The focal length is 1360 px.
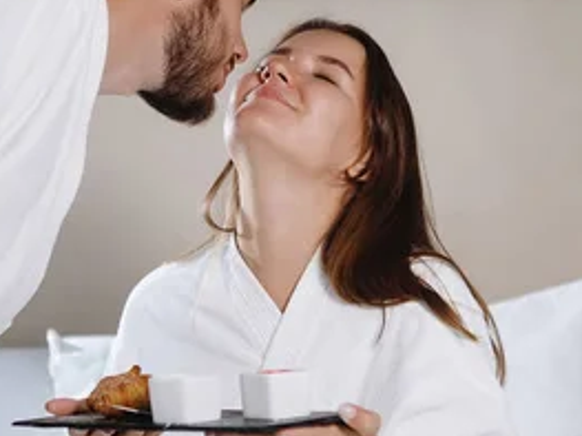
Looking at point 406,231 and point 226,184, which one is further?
point 226,184

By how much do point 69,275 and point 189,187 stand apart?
0.31 m

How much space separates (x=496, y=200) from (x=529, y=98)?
22 centimetres

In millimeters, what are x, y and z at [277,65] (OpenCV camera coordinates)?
(-19, -216, 1929)

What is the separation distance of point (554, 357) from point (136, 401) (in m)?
1.10

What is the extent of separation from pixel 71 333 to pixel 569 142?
3.64 ft

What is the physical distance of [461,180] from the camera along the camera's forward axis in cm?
283

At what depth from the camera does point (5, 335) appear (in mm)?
2844

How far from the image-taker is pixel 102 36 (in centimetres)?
144

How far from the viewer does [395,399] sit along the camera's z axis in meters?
1.68

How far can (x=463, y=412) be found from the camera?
5.48 feet

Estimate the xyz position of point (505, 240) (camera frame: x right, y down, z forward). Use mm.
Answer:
(447, 46, 2839)

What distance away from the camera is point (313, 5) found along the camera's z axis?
113 inches

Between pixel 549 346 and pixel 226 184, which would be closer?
pixel 549 346

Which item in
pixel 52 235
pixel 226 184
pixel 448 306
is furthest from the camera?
pixel 226 184

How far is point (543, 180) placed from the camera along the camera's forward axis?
2829mm

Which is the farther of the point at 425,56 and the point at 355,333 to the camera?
the point at 425,56

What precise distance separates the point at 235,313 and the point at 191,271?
0.42 ft

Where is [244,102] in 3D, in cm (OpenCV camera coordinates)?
(-6, -16, 189)

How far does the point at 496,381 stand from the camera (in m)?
1.75

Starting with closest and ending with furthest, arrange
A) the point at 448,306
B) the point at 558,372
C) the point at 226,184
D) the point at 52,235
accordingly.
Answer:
1. the point at 52,235
2. the point at 448,306
3. the point at 558,372
4. the point at 226,184

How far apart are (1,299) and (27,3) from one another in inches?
11.9

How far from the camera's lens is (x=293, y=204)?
1.89 metres
